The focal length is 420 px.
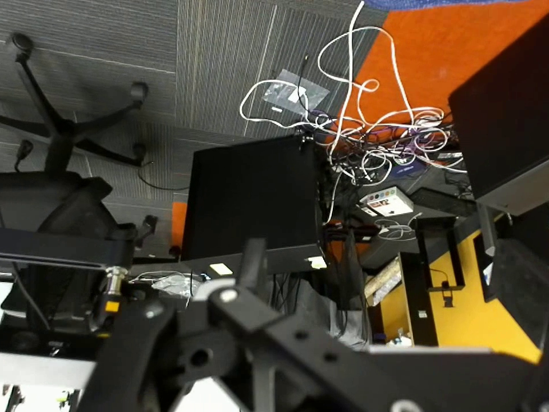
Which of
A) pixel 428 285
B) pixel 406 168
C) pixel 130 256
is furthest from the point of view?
pixel 428 285

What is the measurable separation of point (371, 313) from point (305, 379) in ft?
11.864

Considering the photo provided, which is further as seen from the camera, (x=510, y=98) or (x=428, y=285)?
(x=428, y=285)

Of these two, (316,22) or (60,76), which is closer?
(316,22)

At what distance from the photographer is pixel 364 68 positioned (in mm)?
1437

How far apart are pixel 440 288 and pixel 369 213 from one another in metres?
0.615

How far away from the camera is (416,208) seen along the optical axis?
2268 millimetres

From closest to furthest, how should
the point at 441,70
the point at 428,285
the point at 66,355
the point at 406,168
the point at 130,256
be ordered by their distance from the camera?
1. the point at 66,355
2. the point at 130,256
3. the point at 441,70
4. the point at 406,168
5. the point at 428,285

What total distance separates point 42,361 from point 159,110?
140.0 cm

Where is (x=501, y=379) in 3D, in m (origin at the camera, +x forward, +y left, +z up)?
(0.084, -0.047, -0.036)

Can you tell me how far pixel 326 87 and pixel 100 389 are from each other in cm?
152.4

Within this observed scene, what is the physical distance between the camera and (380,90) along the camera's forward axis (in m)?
1.528

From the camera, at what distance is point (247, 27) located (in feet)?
4.259

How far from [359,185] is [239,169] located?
60.3 centimetres

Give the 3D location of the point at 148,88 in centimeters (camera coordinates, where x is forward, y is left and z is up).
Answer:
(153.0, 44.6, 41.8)

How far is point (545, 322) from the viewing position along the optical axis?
12.2 cm

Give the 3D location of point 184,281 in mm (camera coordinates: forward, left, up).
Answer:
(3146, 661, -560)

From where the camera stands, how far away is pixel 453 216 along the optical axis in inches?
93.36

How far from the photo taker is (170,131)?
1.733 meters

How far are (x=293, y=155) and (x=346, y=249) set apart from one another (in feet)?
2.448

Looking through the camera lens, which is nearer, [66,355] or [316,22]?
[66,355]

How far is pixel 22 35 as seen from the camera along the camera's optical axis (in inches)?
52.81

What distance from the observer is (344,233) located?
91.59 inches
